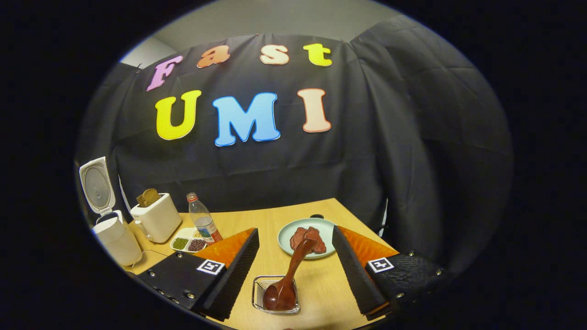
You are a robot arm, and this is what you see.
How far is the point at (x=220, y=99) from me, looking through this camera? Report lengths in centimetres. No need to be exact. 63 centimetres.
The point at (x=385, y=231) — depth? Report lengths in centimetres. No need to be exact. 64 centimetres.
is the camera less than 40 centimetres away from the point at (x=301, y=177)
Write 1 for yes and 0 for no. 0
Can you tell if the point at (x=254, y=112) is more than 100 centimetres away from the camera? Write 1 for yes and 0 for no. 0
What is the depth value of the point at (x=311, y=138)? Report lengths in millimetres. 740 millimetres.
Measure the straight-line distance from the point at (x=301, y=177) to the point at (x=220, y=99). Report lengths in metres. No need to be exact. 0.64 metres.
